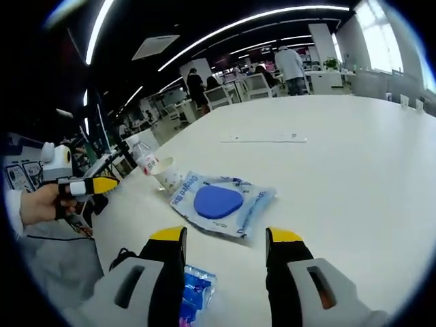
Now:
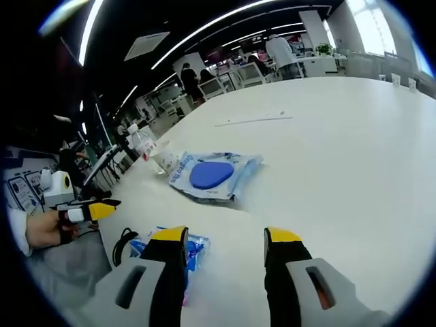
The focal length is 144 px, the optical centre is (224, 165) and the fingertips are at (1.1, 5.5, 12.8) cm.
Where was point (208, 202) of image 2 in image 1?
[215, 235]
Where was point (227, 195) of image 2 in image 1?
[237, 231]
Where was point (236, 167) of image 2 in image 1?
[246, 199]
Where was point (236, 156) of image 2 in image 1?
[245, 184]
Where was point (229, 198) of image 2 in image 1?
[240, 236]
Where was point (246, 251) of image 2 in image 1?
[255, 291]
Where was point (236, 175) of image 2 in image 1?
[247, 208]
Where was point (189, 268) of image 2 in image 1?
[198, 307]
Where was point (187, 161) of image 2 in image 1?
[191, 183]
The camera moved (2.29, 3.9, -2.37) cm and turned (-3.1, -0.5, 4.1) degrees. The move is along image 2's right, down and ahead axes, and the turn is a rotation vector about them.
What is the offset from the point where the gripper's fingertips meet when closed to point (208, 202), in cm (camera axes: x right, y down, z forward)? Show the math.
In image 1: (215, 235)
Lens distortion: too large to triangulate
Depth by eye ~ 25.3 cm
Right of the camera ~ -2.7 cm
Down from the camera ~ 6.7 cm
Offset = (right, down, depth) - fingertips = (-2.7, 6.7, 25.3) - (1.1, 5.5, 12.8) = (-3.8, 1.2, 12.5) cm
If I closed now, would that point be between the fingertips? no
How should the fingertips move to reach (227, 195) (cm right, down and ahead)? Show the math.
In image 1: (237, 231)
Lens distortion: too large to triangulate
Depth by eye ~ 22.7 cm
Right of the camera = (x - centre x) * depth / focal length = (227 - 224) * 22.7 / 144 = 0.5 cm
Down from the camera = (y - centre y) * depth / focal length = (195 - 165) * 22.7 / 144 = 4.7 cm
Offset = (right, down, depth) - fingertips = (0.5, 4.7, 22.7) - (1.1, 5.5, 12.8) = (-0.6, -0.8, 9.9) cm
If I closed now, would that point be between the fingertips? no
